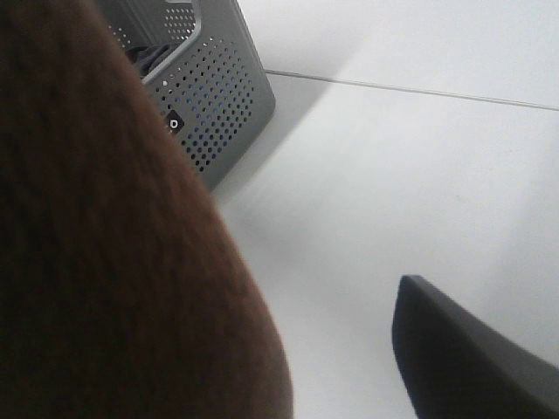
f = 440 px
Query: Report the depth value at point (448, 281).
Result: around 31.2 cm
Query: Report the depth value at the grey basket at pixel (205, 97).
Result: around 36.5 cm
Query: Report the depth value at point (389, 393).
Result: around 28.5 cm
Query: Report the depth value at point (404, 135).
Result: around 39.2 cm
Query: Report the depth value at point (351, 113).
Result: around 42.6 cm
Query: Report the depth value at point (411, 115).
Result: around 40.2 cm
Query: Give me the range from the camera to point (498, 192).
Result: around 33.7 cm
